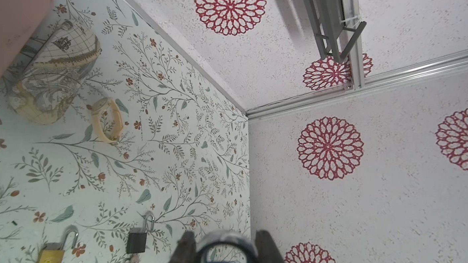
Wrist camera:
Operator: If the black padlock located at (137, 241) were nudged slightly to the right in the image, would the gap between it and the map-printed pouch in the photo shrink?
Robot: No
Operator: From the camera's view, to catch the black padlock located at (137, 241) before it topples sideways into the map-printed pouch, put the support on its left or right side?
Robot: Left
Operator: Taking image rows numbered from the bottom, is the row of the gold padlock located at (48, 259) minus the row of the map-printed pouch negative or positive?
Robot: Negative
